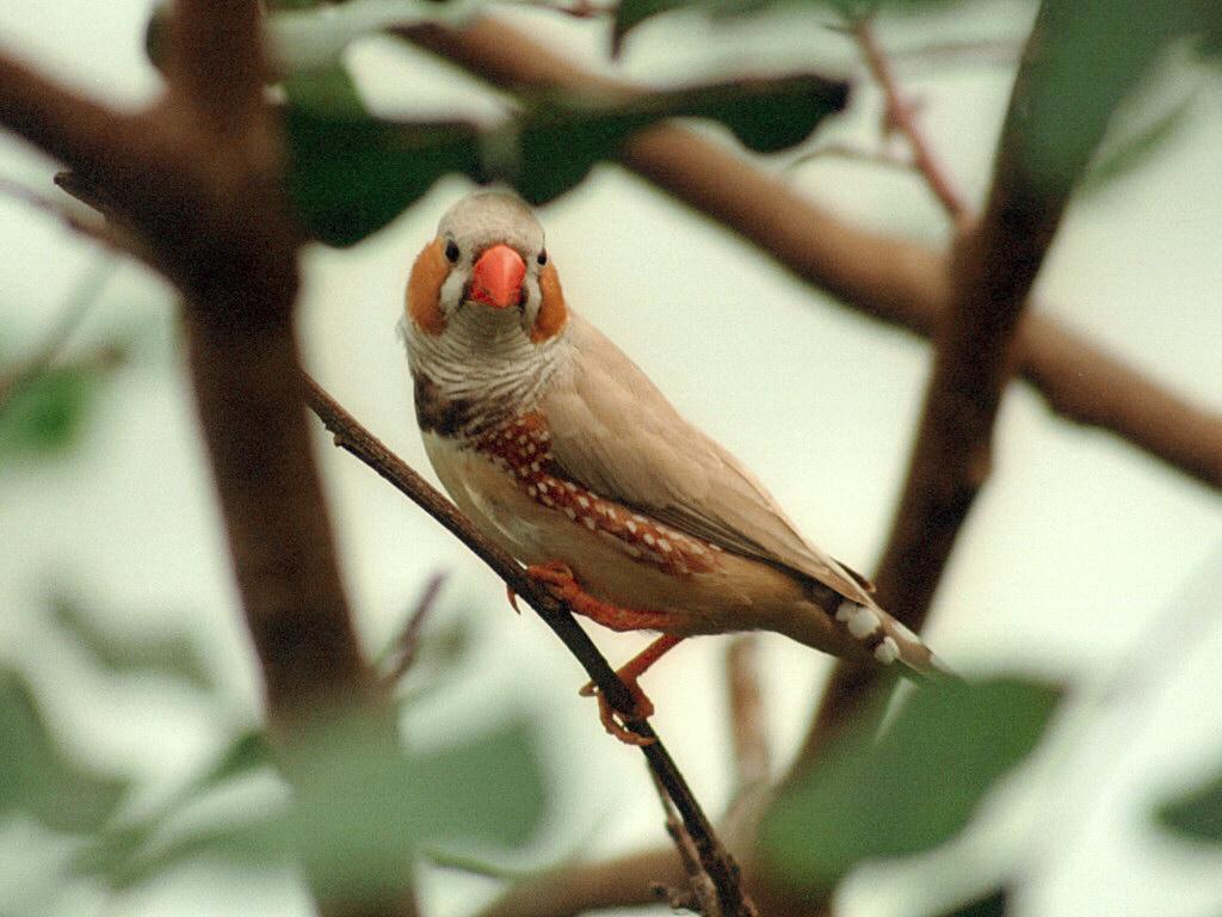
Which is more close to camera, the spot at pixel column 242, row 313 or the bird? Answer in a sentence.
Comparing the spot at pixel column 242, row 313 with the bird, the nearer to the camera is the spot at pixel column 242, row 313.
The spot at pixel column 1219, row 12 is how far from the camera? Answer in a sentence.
The distance between the lens and the spot at pixel column 1219, row 12 is 18.5 centimeters.
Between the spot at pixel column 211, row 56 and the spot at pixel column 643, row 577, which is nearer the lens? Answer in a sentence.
Of the spot at pixel column 211, row 56 and the spot at pixel column 643, row 577, the one nearer the lens is the spot at pixel column 211, row 56.
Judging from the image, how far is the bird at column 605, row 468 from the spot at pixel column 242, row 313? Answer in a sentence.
The actual distance between the bird at column 605, row 468 and the spot at pixel column 242, row 313 is close to 6.8 centimeters.
